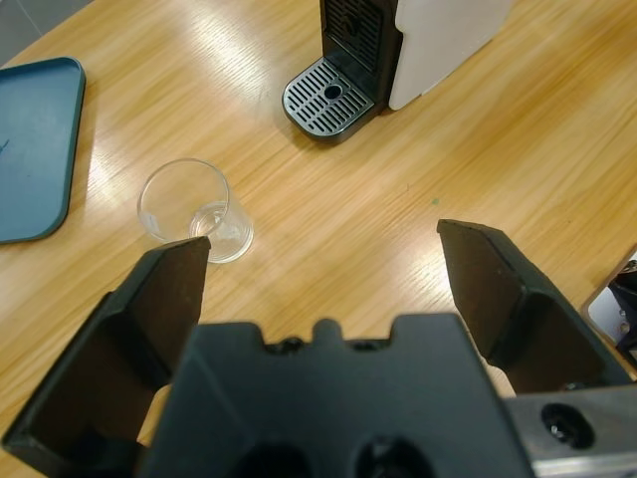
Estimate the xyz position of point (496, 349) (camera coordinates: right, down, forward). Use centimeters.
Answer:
(4.9, 2.6, 8.4)

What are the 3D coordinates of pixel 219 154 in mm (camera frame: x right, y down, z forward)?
(-118, -116, 331)

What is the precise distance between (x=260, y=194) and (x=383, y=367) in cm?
29.5

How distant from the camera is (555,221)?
0.301m

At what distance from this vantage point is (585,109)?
12.92 inches

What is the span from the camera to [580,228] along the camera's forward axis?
298mm

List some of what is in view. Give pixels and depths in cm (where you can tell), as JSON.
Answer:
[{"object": "grate", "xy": [328, 95], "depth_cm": 31.5}, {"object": "glass", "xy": [194, 209]}, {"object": "machine", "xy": [428, 41], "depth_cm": 26.1}]

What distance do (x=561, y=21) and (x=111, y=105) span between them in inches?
22.39

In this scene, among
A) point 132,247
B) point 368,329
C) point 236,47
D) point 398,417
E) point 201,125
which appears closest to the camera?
point 398,417

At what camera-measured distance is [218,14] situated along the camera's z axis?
1.241ft

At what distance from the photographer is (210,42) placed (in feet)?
1.208

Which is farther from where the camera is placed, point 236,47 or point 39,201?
point 236,47

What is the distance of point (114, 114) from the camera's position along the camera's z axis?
1.146ft

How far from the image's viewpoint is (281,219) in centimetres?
31.2

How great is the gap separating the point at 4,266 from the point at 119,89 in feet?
0.791

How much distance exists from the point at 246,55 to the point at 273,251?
0.827 feet

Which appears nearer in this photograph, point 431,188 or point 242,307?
point 242,307

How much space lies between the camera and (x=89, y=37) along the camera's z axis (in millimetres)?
380
